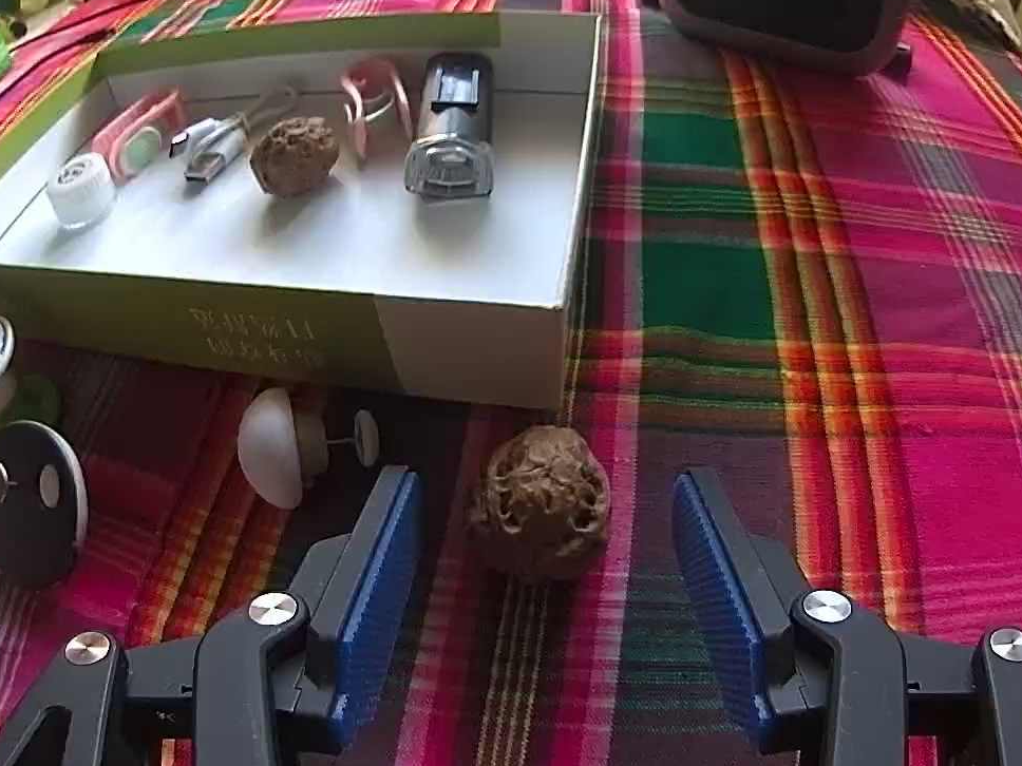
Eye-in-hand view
If the picture were rotated 90 degrees clockwise, would the loose walnut appear below or above the pink-edged clip?
=> below
Is it false that the pink-edged clip is closer to the camera than the black disc?
=> yes
Suppose the photo fades out column by column, beginning on the right. Is the black disc gone before the middle of the picture?
=> no
A curtain is lowered over the photo from its top edge. Which of the black disc or the pink-edged clip gets covered first?
=> the pink-edged clip
If you set aside whichever of the pink-edged clip and the black disc is farther from the camera, is the pink-edged clip what remains?
=> no
To set a cup down right next to the pink-edged clip, which side of the image should it go on, left or right?
=> left
